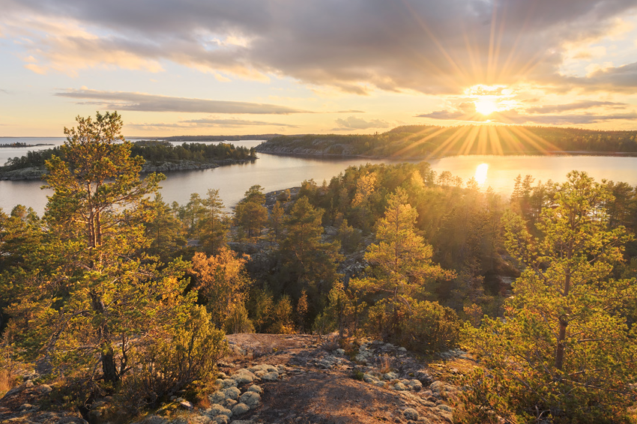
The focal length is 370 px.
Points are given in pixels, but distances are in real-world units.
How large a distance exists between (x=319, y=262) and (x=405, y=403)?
3097 cm

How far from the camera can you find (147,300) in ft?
36.8

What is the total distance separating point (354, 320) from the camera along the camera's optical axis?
2398 cm

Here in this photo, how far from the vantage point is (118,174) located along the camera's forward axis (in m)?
11.3

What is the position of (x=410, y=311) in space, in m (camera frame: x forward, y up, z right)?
(22.55, -5.73, 5.01)

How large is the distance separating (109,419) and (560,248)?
13838 millimetres

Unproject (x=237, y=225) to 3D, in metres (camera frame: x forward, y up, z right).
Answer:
(65.13, -2.53, -15.19)

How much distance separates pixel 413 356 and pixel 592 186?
33.9ft

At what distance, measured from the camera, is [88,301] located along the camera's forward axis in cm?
1062

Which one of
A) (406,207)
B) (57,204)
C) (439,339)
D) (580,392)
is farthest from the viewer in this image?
(406,207)

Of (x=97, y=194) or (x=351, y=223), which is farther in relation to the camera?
(x=351, y=223)

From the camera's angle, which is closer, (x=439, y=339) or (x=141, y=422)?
(x=141, y=422)

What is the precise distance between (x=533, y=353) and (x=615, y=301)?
7.69 ft

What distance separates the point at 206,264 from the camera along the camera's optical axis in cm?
3275

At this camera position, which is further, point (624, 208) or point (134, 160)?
point (624, 208)

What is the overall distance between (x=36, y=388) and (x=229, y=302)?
55.5 ft

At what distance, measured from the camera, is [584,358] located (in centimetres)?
1002

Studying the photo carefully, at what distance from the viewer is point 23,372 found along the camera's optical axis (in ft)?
54.5

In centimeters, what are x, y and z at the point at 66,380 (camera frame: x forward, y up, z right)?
(1126, -545, -819)

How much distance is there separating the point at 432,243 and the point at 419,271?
1548 inches

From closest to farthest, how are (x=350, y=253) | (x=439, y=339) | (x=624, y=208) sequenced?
(x=439, y=339) → (x=350, y=253) → (x=624, y=208)

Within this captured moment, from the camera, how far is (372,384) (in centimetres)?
1353

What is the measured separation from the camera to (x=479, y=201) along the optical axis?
221 ft
